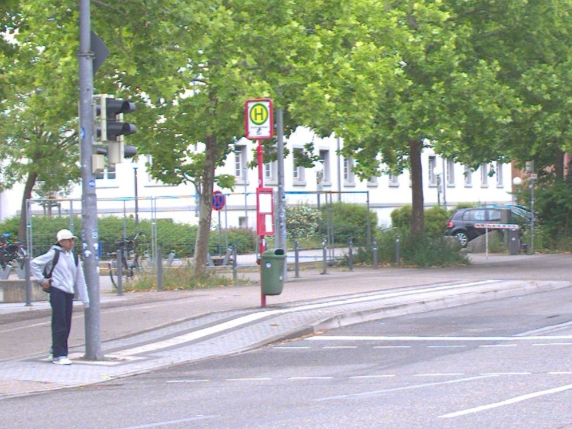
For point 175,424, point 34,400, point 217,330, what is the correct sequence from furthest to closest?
point 217,330 > point 34,400 > point 175,424

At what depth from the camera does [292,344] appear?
2659 cm

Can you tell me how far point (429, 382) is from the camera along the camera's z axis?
1986 cm

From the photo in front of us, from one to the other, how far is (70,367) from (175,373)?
132cm

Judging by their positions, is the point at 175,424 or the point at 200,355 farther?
the point at 200,355

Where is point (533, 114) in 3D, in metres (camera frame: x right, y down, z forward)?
(6.87, -2.75, 54.16)

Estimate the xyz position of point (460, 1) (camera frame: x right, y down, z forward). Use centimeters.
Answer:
(429, -521, 4813)

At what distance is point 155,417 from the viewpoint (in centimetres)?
1689

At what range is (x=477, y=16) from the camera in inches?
1931

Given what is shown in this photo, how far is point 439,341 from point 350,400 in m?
8.65

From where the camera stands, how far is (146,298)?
34.5 m

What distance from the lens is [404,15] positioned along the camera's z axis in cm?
4724

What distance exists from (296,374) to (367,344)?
4.56 metres

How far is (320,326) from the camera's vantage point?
28151 mm

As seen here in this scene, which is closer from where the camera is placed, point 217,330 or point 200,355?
point 200,355

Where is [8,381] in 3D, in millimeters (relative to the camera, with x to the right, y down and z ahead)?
(-3134, 1881, 22265)

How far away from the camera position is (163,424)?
53.5ft

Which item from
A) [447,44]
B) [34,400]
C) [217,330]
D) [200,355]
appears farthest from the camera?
[447,44]

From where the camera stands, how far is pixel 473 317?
103 feet

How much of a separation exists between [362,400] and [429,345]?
8.22m

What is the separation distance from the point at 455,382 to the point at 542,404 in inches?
123

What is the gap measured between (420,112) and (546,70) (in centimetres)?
505
